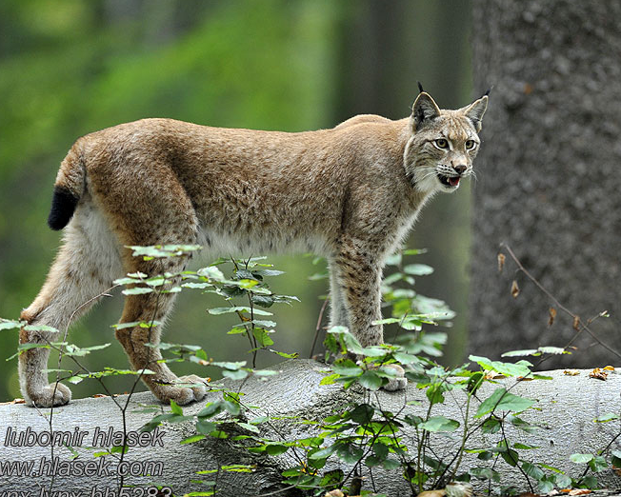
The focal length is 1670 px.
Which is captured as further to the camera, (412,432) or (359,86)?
(359,86)

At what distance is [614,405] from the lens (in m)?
9.14

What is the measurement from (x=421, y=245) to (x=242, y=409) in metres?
13.2

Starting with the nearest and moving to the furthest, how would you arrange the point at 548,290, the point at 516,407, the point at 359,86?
the point at 516,407
the point at 548,290
the point at 359,86

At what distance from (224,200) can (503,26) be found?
12.4ft

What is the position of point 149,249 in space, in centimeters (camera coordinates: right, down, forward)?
(-69, 1, 716)

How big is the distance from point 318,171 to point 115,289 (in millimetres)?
4612

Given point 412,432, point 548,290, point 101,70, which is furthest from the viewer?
point 101,70

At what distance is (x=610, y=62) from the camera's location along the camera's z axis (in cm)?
1309

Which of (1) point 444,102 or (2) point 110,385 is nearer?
(1) point 444,102

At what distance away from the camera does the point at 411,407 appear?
956cm

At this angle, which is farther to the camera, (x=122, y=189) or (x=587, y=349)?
(x=587, y=349)

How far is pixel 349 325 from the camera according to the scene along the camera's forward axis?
1112 centimetres

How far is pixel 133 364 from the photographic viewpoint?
10080 millimetres

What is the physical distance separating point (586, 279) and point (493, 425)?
5337mm

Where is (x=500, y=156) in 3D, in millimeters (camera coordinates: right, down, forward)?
(1538, -744, 13512)

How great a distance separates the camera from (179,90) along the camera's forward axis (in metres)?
24.2

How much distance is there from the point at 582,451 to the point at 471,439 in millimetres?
591

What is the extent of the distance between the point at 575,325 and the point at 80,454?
9.97 ft

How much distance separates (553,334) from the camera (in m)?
12.8

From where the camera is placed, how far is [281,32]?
91.0 feet

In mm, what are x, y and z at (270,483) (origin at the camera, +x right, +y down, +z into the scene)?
(-210, 1219, 8662)

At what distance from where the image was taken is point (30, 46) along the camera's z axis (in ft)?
103
